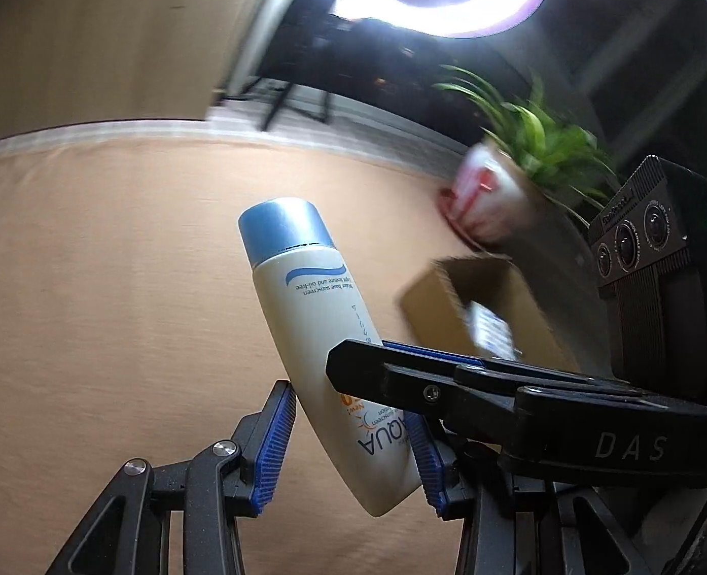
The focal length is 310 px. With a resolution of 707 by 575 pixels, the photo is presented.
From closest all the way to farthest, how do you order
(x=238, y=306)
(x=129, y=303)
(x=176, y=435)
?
(x=176, y=435)
(x=129, y=303)
(x=238, y=306)

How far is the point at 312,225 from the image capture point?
0.405 feet

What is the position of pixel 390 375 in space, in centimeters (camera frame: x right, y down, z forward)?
(1.0, 2.4, 8.4)

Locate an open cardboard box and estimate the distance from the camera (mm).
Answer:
(467, 296), 364 mm

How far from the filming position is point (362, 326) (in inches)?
4.52

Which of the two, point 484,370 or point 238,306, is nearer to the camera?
point 484,370

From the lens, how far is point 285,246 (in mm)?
113

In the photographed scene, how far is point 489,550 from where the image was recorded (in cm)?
3.7

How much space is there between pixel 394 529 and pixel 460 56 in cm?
79.6

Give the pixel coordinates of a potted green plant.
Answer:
(526, 174)

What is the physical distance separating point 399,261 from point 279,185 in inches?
6.23

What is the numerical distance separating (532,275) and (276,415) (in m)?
0.61

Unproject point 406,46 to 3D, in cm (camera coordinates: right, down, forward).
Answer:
(10.5, -48.1, 47.8)

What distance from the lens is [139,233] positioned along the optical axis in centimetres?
20.7

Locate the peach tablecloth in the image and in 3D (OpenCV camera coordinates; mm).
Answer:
(95, 291), at (-182, -1, 165)

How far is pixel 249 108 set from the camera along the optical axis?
401mm

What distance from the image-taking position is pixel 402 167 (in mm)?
519

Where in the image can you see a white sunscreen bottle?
(320, 326)

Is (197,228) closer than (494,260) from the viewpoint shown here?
Yes

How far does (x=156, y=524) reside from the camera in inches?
1.85

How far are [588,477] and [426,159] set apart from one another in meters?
0.66
